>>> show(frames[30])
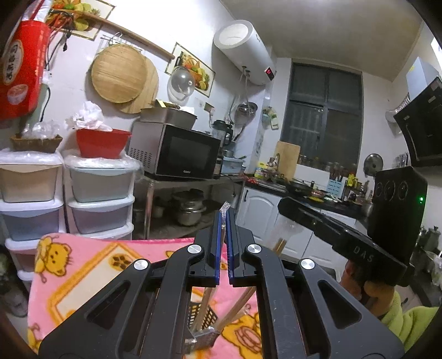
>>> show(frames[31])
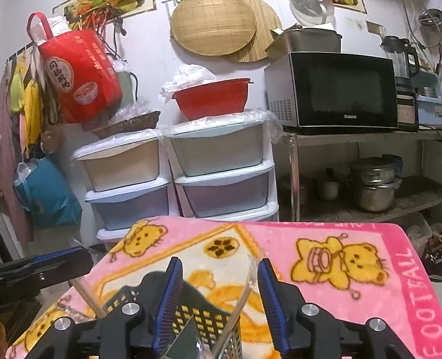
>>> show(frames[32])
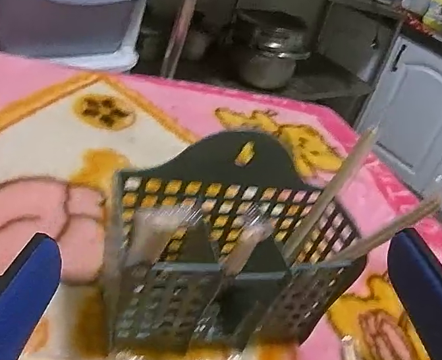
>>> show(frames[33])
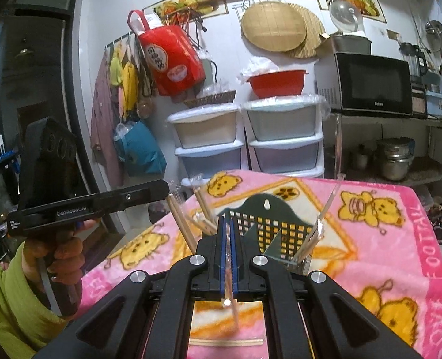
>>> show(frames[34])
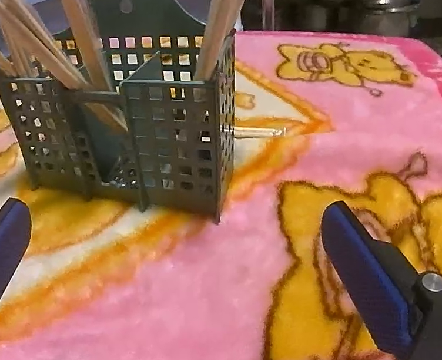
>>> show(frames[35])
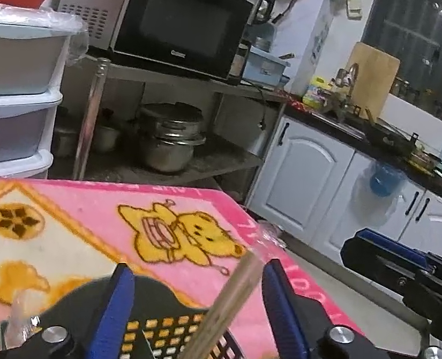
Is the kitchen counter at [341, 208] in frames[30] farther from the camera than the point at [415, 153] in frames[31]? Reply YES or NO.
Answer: YES
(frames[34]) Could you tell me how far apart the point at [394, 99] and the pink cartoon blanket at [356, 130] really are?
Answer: 0.10 m
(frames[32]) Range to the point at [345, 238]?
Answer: 0.30 m
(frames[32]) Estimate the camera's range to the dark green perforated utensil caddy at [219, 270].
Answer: 0.24 m
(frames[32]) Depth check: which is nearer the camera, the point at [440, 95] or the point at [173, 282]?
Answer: the point at [173, 282]
